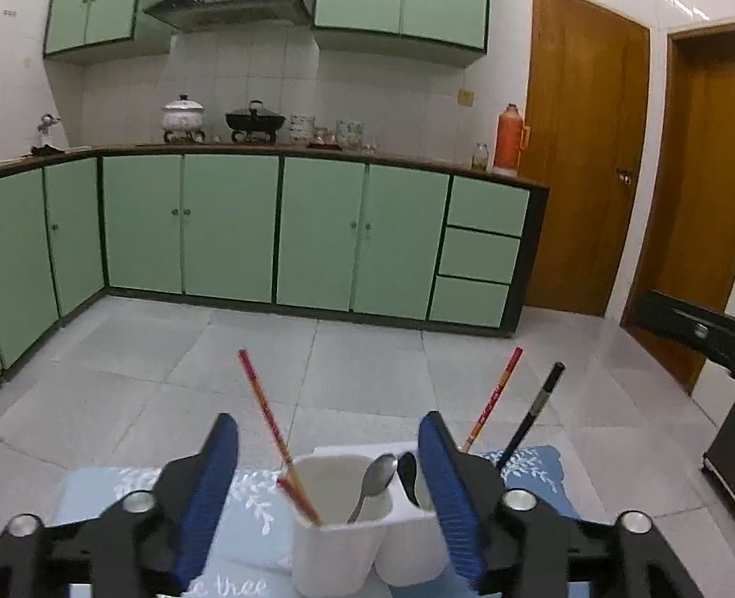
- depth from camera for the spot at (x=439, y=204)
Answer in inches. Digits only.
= 70.1
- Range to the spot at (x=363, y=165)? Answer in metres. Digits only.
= 1.716
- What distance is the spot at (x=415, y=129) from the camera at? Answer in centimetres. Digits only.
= 216.6
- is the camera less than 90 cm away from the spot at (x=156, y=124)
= no
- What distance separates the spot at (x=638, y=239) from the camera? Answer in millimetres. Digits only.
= 2305
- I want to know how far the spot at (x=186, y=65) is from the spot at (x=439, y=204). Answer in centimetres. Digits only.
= 165.9
